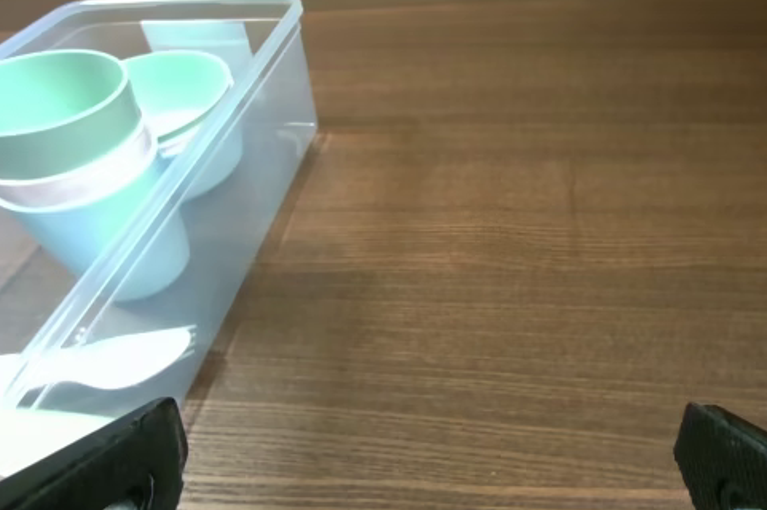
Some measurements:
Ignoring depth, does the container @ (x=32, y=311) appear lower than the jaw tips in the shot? no
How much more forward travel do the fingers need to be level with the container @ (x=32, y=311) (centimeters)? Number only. 17.8
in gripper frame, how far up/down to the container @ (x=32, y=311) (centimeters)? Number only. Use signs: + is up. -9.2
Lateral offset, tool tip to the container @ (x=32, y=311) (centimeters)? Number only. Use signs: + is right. -24.0
